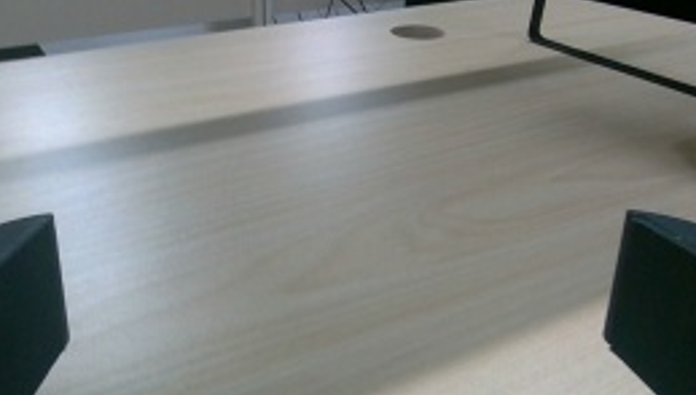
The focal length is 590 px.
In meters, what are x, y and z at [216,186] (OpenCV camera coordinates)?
(-0.080, -0.007, 0.347)

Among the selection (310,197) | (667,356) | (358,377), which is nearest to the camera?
(667,356)

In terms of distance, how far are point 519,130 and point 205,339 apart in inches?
11.79

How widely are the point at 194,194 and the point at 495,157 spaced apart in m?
0.201

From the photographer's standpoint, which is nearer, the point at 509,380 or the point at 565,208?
the point at 509,380

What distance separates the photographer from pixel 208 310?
251 mm

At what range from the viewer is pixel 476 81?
54.2 cm

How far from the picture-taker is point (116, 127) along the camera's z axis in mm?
415

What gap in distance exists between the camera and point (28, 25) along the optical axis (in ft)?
4.304

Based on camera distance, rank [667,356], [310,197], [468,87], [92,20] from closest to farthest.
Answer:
[667,356]
[310,197]
[468,87]
[92,20]

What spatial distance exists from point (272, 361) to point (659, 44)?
63.1 centimetres

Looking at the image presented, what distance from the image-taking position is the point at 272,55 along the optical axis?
1.928 feet

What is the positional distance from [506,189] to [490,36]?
1.233 ft

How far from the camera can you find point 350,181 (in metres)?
0.361

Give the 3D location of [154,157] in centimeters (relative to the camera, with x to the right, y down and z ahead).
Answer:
(-12.8, -2.7, 37.5)

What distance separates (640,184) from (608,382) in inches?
7.39

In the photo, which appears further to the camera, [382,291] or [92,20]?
[92,20]

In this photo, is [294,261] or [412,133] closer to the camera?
[294,261]

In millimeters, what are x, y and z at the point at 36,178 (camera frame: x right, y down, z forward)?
(-193, -12, 343)

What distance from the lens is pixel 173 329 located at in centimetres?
23.9

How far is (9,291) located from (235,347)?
0.166 m

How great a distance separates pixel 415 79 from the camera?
0.539m

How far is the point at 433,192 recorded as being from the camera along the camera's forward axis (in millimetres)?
356
